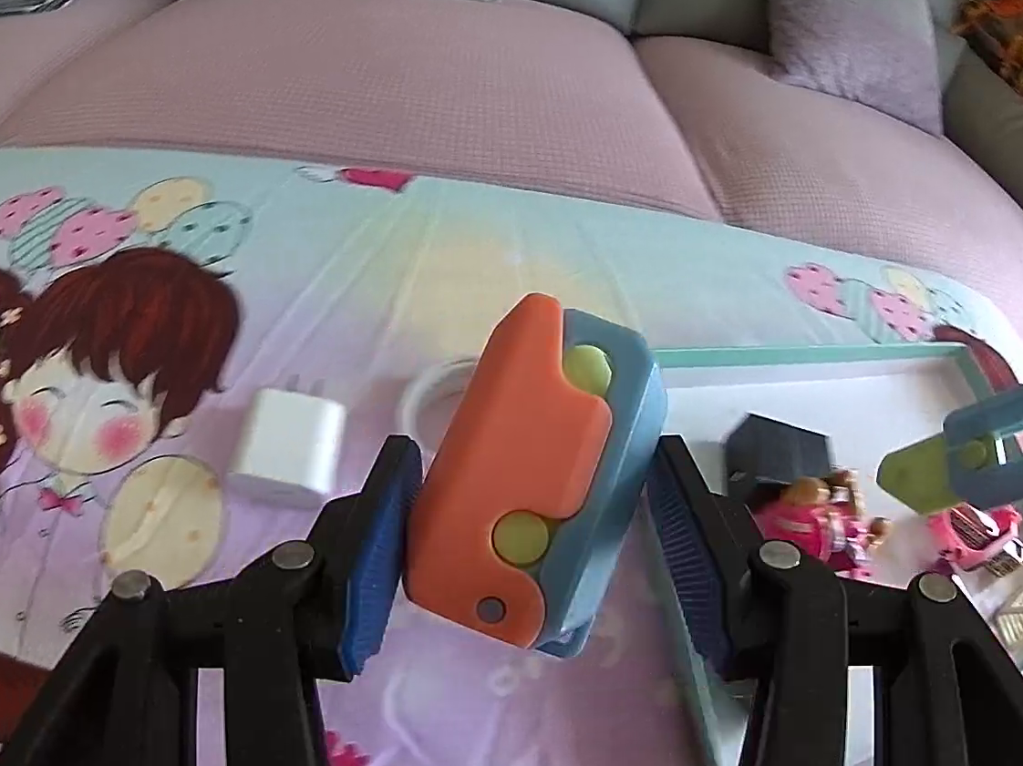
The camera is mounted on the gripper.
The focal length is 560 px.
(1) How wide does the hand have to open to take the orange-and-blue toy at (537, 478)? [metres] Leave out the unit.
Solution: 0.042
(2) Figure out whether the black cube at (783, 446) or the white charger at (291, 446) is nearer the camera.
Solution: white charger
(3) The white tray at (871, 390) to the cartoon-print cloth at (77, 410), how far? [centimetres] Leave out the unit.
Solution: 46.6
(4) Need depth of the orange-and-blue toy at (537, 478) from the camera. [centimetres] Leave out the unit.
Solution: 10.3
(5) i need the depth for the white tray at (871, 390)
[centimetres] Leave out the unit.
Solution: 32.1
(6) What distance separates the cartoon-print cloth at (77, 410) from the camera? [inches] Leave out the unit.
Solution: 8.2
